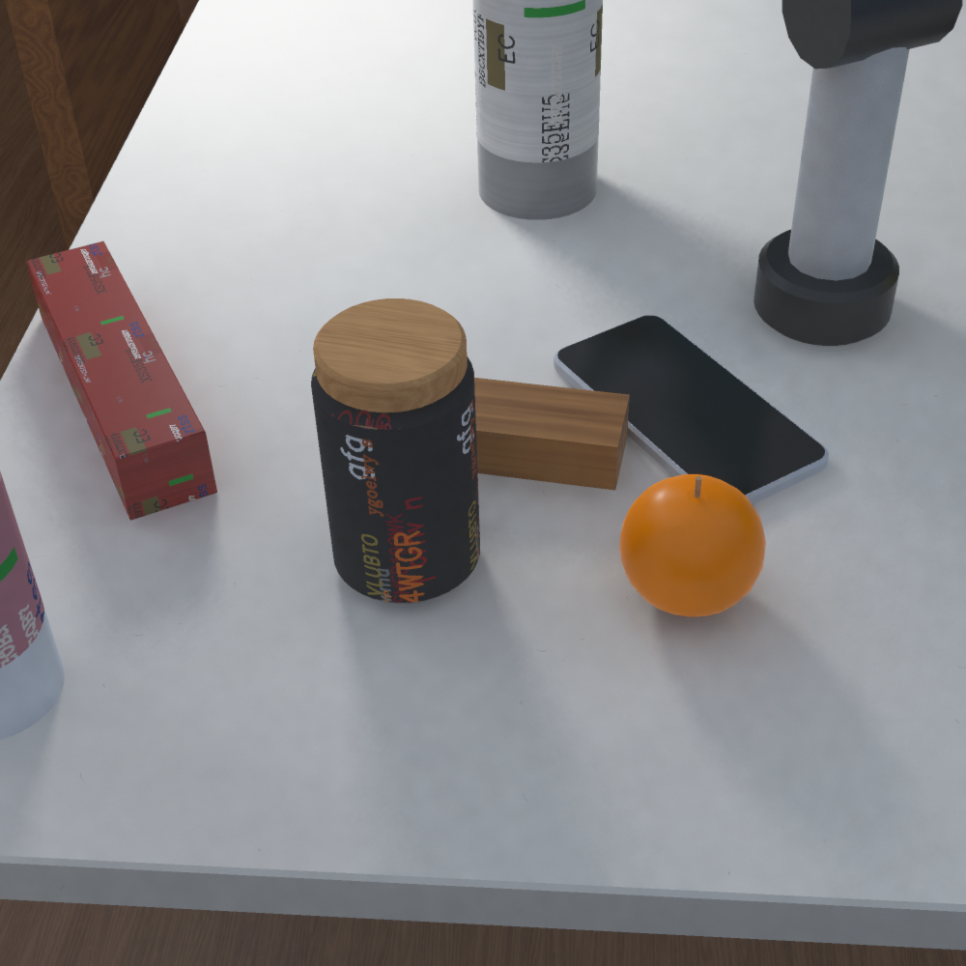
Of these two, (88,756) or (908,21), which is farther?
(908,21)

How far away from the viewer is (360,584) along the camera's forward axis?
0.658m

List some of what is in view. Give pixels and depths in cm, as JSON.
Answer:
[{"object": "box", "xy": [122, 382], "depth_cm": 72.8}, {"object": "jar", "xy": [398, 448], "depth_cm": 59.7}]

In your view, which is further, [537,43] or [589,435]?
[537,43]

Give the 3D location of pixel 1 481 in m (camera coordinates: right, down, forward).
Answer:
(-0.185, -0.001, 0.562)

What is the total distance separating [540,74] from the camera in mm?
844

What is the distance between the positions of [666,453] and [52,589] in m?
0.302

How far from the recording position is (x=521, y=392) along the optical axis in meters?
0.734

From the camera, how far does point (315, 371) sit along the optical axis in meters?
0.618

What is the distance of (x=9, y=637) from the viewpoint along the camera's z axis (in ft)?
1.917

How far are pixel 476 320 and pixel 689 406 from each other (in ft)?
0.472

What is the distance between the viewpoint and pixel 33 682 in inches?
23.91

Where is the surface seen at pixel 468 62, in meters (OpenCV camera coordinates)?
(-0.011, -0.310, 1.074)

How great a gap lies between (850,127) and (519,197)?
23.5cm

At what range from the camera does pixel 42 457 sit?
0.749 meters

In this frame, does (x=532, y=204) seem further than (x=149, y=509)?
Yes

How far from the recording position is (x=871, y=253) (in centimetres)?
79.4

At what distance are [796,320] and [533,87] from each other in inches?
8.16
